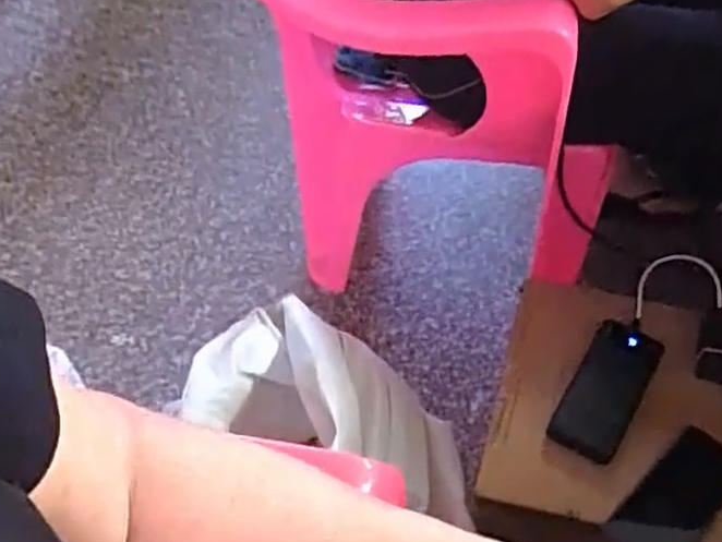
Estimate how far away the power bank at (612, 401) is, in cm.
80.2
